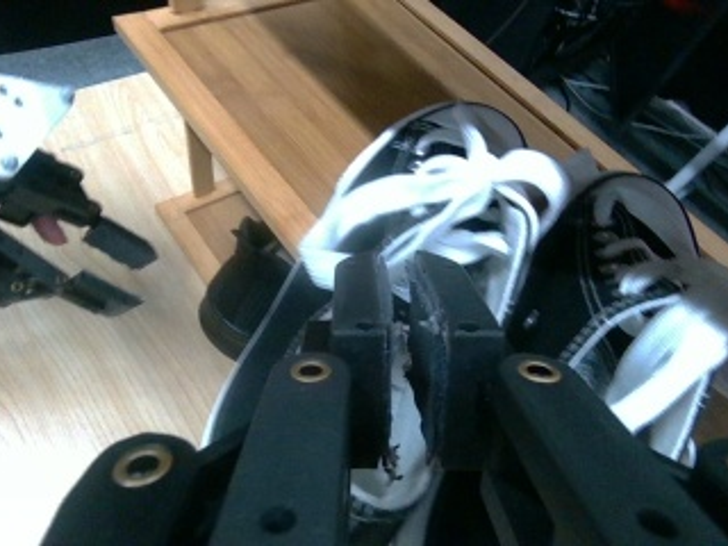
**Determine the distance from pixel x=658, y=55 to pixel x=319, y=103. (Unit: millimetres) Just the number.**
1530

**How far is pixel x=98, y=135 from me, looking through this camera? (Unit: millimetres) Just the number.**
490

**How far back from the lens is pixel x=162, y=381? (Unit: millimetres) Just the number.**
373

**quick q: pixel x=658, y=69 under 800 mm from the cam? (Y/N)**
N.

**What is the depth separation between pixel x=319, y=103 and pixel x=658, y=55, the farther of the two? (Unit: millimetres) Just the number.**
1143

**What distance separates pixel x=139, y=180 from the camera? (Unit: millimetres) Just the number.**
471

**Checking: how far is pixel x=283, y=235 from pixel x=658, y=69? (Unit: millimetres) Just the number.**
1589

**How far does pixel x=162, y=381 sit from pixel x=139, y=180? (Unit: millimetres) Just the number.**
208

